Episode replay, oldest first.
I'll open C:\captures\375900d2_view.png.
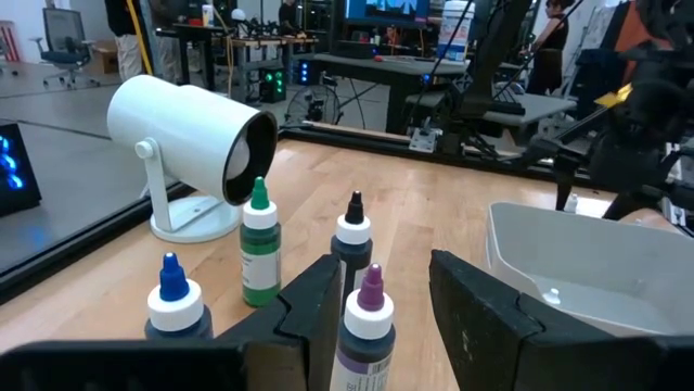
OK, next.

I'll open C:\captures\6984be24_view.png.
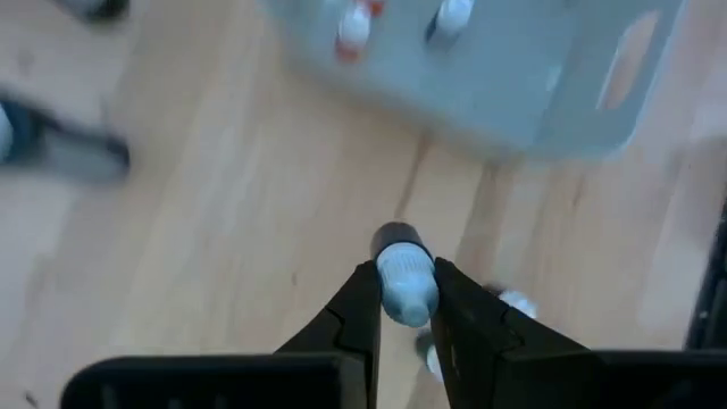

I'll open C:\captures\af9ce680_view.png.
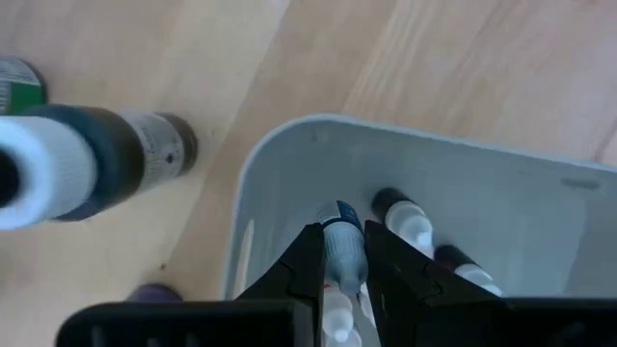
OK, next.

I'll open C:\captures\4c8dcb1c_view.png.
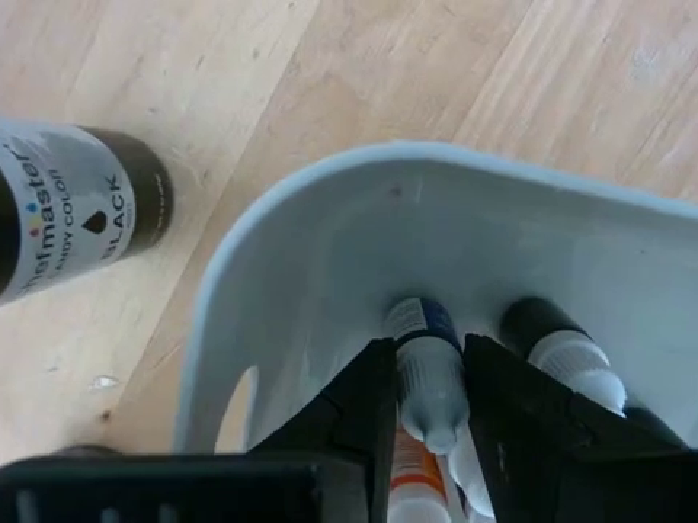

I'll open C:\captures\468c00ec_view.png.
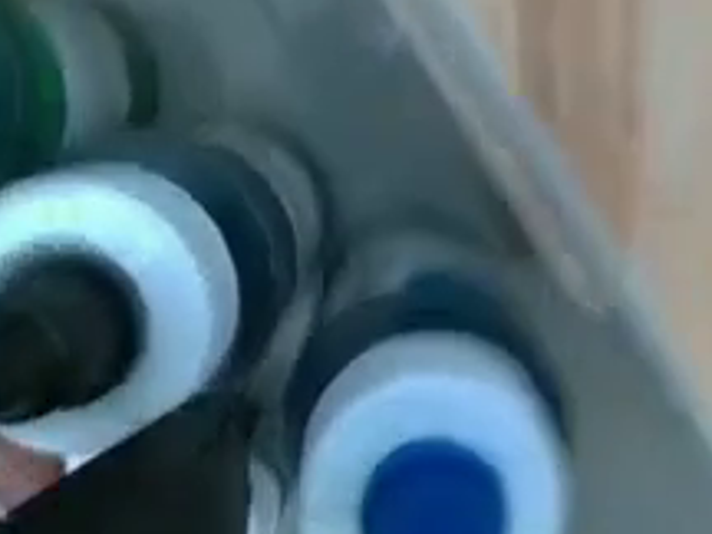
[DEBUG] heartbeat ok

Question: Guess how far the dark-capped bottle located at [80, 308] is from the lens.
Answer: It's roughly 116 mm from the lens.

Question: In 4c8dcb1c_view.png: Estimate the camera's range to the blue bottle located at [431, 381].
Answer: 90 mm.

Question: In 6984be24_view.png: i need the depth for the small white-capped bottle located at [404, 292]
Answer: Maybe 87 mm.

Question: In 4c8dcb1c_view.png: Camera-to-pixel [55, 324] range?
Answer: Around 146 mm.

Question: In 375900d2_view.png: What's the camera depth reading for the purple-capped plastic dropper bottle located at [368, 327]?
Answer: About 186 mm.

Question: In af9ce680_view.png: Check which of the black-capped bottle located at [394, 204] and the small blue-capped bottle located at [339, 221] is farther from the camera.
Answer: My answer is the black-capped bottle.

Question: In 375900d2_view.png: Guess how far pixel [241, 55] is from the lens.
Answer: I'd say 3122 mm.

